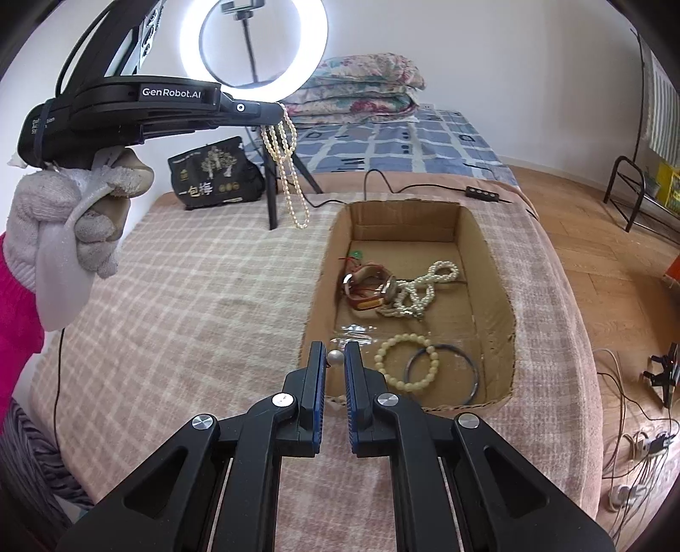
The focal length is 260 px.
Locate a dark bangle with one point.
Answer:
[442, 374]

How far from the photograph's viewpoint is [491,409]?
0.506ft

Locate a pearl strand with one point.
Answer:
[425, 285]

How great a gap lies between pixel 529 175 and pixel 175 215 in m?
1.78

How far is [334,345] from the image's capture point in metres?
0.26

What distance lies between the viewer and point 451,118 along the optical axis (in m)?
1.00

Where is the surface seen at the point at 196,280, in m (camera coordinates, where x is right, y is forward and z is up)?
(-0.221, 0.378, 0.003)

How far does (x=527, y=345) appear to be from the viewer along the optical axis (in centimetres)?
22.1

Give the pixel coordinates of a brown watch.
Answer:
[368, 285]

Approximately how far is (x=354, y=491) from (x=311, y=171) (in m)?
0.67

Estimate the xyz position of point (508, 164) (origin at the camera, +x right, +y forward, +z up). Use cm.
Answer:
(111.3, 127.2, 74.7)

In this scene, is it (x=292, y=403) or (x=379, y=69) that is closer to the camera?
(x=292, y=403)

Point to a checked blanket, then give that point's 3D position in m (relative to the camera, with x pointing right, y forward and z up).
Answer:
(204, 306), at (-0.182, 0.334, -0.034)

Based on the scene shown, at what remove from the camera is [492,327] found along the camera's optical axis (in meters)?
0.22

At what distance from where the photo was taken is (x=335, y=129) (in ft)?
3.08

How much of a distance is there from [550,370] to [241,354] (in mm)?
342

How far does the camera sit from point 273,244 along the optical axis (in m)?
0.41

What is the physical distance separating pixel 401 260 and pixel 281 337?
17.9 cm

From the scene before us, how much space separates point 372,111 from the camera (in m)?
0.94

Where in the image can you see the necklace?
(286,170)

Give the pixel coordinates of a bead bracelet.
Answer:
(406, 361)

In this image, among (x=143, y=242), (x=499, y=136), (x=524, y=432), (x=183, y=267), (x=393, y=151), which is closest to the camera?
(x=524, y=432)
